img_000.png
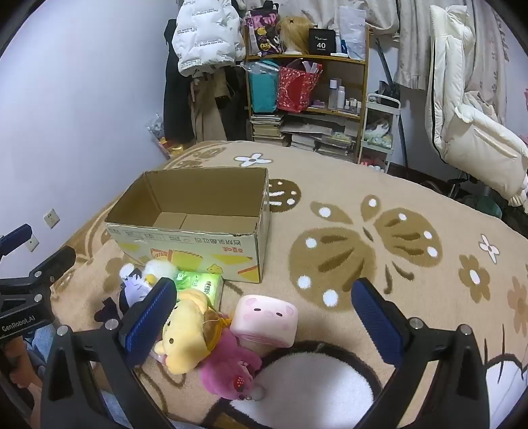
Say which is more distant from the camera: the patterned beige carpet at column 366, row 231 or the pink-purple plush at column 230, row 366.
The patterned beige carpet.
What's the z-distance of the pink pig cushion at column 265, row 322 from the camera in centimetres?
Maybe 21.2cm.
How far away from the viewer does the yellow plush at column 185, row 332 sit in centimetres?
That's 18.3cm.
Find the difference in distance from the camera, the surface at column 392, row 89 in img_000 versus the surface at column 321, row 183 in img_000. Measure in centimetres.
The gap is 28.3cm.
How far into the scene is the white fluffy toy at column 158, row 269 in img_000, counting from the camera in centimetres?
26.4cm, roughly.
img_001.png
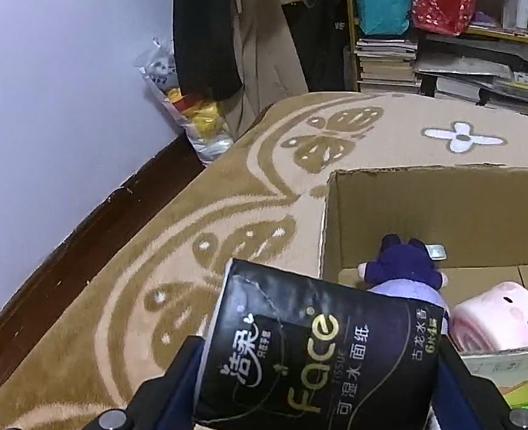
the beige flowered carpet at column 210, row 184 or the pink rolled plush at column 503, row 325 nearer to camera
The pink rolled plush is nearer.
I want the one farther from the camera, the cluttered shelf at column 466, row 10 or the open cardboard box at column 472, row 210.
My answer is the cluttered shelf.
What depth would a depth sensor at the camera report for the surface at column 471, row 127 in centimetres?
Roughly 49.0cm.
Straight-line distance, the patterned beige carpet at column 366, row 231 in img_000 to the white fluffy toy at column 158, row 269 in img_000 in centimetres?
approx 36.1cm
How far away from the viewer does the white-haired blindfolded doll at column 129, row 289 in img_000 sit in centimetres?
It's about 22.5cm away.
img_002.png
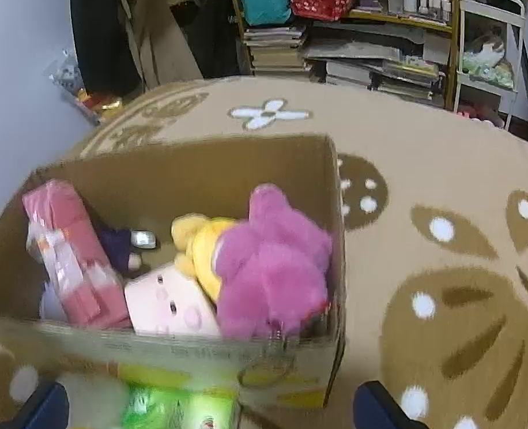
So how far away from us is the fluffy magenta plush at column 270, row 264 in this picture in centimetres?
Around 16.4cm.
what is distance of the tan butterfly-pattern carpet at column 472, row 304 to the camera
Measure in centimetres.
Roughly 24.8cm.
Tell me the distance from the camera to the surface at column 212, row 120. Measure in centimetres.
The camera is 48.8cm from the surface at column 212, row 120.
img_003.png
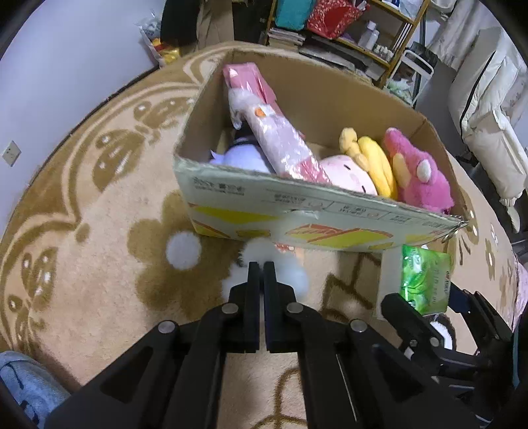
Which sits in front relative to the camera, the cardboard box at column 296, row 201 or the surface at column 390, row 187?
The cardboard box at column 296, row 201, by the look of it.
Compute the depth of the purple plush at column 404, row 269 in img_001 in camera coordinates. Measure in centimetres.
Maybe 26.3cm.
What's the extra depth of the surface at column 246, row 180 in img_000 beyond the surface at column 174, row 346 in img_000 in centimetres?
Roughly 17.6cm.
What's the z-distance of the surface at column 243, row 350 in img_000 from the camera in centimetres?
Estimated at 21.5cm.
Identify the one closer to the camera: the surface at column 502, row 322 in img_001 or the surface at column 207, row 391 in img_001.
The surface at column 207, row 391 in img_001, it seems.
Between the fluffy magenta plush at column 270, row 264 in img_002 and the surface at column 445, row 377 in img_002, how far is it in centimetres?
It's about 16.3cm.
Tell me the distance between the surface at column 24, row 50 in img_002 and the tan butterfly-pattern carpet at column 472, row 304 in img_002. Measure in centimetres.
135.8cm or so.
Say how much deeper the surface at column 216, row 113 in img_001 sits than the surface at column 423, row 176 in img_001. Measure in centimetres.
It's 95.9cm farther away.
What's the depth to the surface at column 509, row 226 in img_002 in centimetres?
It's 30.0cm away.
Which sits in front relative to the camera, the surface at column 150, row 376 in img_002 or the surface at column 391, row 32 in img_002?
The surface at column 150, row 376 in img_002 is closer.
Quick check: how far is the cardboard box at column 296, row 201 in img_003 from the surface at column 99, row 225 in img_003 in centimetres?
19.2cm or so.
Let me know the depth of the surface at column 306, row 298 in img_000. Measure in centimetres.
Somewhere near 28.1cm.
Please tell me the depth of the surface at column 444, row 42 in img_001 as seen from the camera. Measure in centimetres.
Somewhere near 103.6cm.
